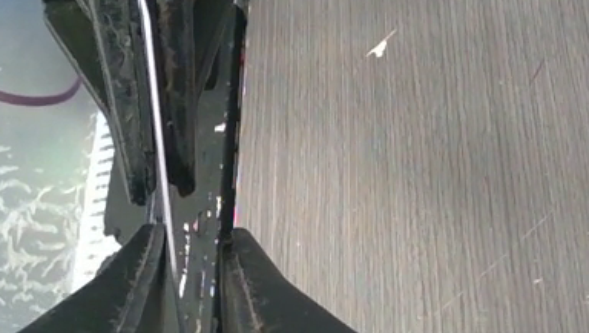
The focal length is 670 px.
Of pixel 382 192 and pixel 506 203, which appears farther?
pixel 382 192

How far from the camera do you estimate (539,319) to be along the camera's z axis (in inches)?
12.64

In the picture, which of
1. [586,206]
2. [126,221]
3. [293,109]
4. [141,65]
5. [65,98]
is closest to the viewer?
[141,65]

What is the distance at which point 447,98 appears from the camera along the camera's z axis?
1.262 feet

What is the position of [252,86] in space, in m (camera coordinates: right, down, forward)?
(-0.031, -0.055, 0.459)

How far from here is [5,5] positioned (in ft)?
2.199

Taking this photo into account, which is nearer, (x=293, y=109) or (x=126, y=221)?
(x=293, y=109)

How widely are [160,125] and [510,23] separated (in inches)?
11.95

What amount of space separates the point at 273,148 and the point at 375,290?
0.118m

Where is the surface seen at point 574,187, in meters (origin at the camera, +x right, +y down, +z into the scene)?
(0.131, 0.010, 0.335)

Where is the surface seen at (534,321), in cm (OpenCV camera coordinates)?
(10.8, 7.1, 32.2)

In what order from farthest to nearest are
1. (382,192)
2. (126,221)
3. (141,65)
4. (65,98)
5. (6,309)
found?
1. (65,98)
2. (6,309)
3. (126,221)
4. (382,192)
5. (141,65)

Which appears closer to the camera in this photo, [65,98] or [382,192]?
[382,192]

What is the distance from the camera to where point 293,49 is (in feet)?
1.488

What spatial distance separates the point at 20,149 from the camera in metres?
0.562

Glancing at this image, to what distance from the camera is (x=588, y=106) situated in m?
0.346

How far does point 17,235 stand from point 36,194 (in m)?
0.037

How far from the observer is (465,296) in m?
0.341

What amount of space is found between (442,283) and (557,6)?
160 mm

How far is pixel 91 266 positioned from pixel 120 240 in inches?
1.23

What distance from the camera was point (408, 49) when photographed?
0.409 meters

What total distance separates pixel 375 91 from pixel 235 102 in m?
0.104

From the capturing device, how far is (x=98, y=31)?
12.5 centimetres
